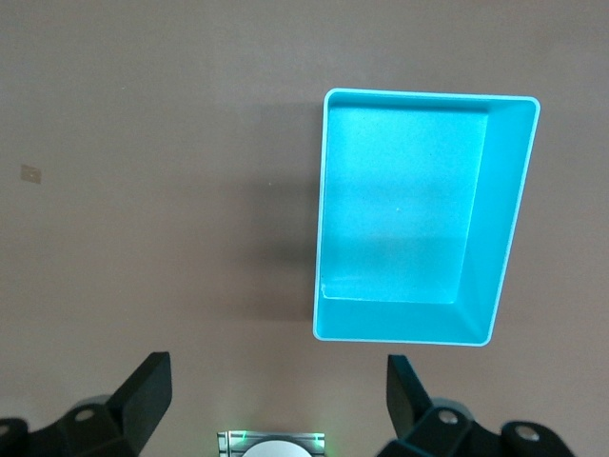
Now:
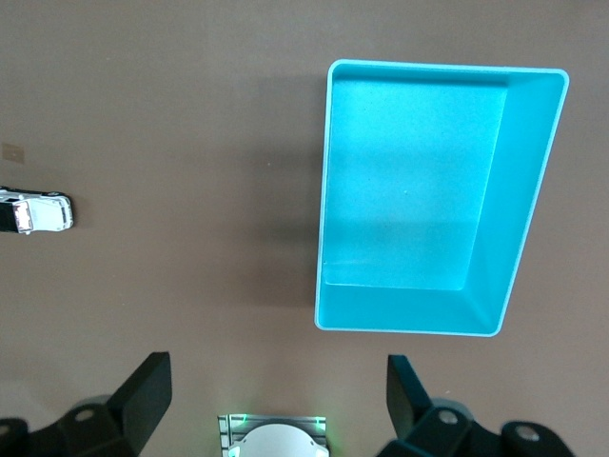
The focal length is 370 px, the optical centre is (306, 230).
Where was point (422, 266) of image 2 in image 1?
[415, 280]
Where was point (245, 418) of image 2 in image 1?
[244, 435]
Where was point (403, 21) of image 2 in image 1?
[392, 55]
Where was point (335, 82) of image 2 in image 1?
[331, 109]
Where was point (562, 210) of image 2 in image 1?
[545, 227]
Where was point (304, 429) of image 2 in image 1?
[304, 446]
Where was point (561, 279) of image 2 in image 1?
[548, 292]
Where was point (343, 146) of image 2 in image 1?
[339, 167]
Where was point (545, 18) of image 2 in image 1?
[519, 53]
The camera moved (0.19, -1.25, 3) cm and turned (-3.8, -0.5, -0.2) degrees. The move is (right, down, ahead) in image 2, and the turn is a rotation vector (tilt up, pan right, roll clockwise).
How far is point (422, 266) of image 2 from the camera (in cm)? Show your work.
In image 1: (415, 280)
Lens distortion: small
With the camera's turn undone = (415, 280) rotated by (3.8, 0.5, 0.2) degrees = (418, 256)
Shift in y = 256 - 266 = -10 px
Pixels from centre = 256 - 230 = 26 px
Depth = (focal length * move down - pixels from centre * move ahead) / shift = (370 * (-1.25) - 26 * 3) / (-10) = (-462.5 - 78) / (-10) = -540.5 / (-10) = 54.0 cm
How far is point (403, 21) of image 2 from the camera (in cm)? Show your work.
In image 1: (392, 55)
Lens distortion: small
With the camera's turn undone = (392, 55) rotated by (3.8, 0.5, 0.2) degrees = (399, 24)
Shift in x = 399 - 403 = -4 px, too small to triangulate
Depth: about 43.3 cm
